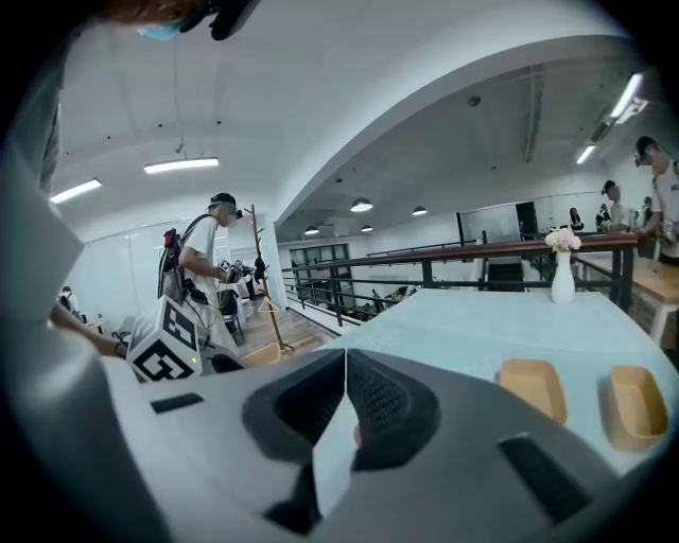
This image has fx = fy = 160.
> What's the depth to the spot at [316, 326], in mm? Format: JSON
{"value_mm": 2536}
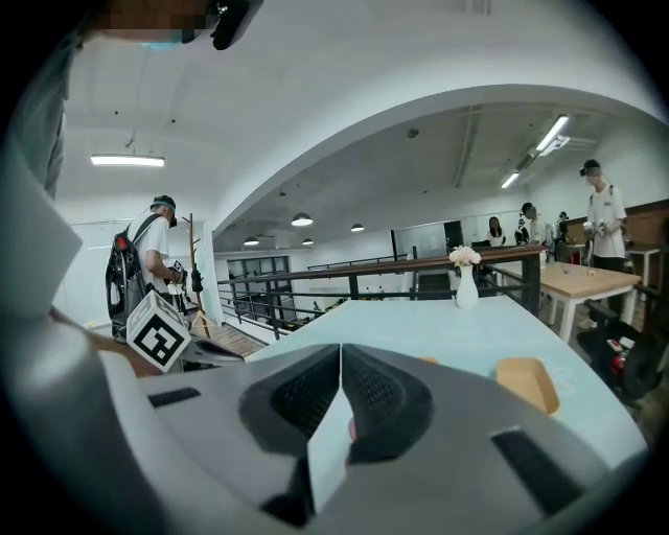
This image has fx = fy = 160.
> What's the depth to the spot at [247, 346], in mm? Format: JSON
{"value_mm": 2028}
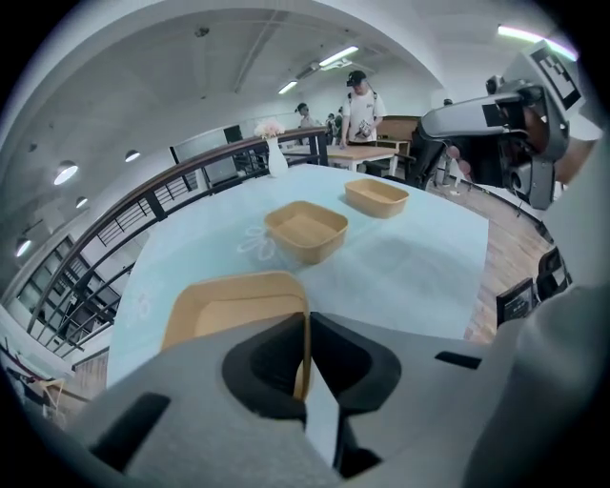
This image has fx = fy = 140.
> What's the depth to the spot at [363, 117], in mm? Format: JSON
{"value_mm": 1451}
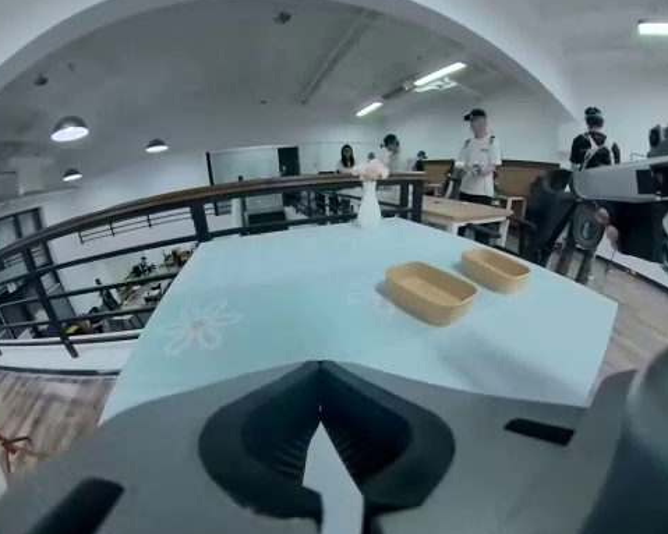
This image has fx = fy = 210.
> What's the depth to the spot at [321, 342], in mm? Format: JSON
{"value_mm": 310}
